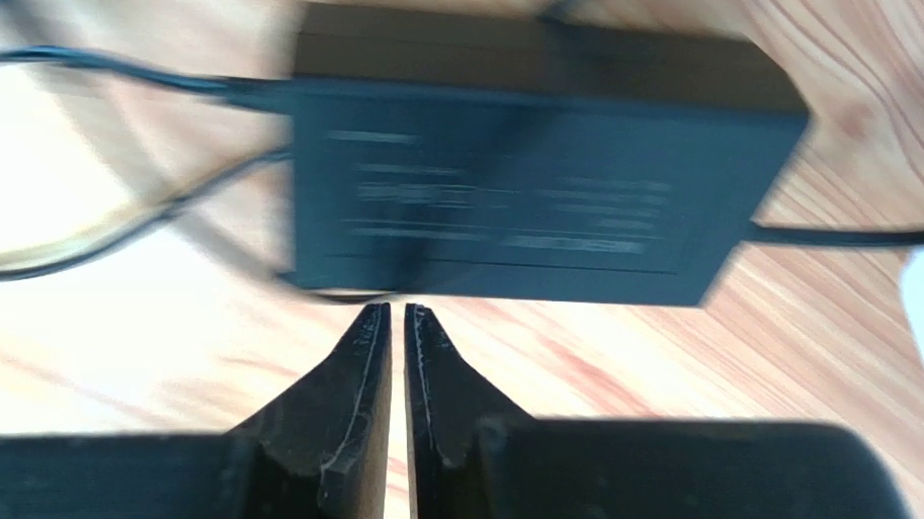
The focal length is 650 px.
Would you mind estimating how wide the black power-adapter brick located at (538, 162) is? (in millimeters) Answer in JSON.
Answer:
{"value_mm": 62}
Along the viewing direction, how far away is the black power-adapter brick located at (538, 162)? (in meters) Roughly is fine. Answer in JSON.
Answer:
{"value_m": 0.13}
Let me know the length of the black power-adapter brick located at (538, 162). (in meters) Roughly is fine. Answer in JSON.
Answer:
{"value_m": 0.10}
